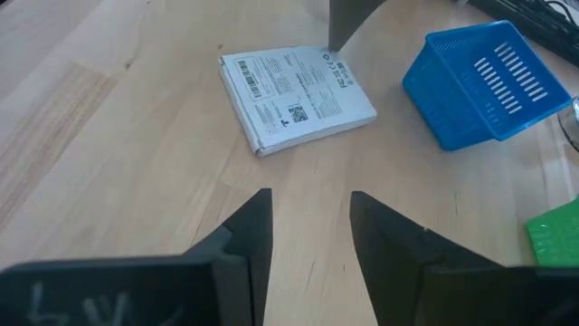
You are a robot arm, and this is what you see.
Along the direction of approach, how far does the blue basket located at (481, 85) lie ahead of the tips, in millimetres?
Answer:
270 millimetres
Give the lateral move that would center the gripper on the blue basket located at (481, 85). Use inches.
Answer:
right: 8.8 inches
